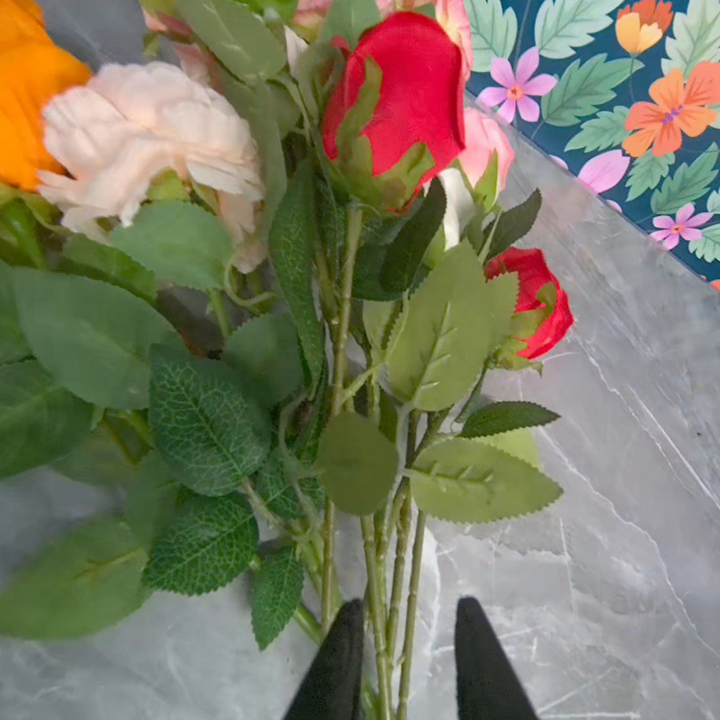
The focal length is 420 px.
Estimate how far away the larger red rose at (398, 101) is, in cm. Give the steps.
True size ≈ 4.5 cm
Edges: (342, 75), (463, 132)
Apparent size = √((463 − 342)² + (132 − 75)²) = 134 px
Distance = focal length × true size / apparent size = 420 × 4.5 / 134 = 14.1 cm
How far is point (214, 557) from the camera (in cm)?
14.2
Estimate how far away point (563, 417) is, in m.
0.29
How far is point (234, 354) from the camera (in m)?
0.16
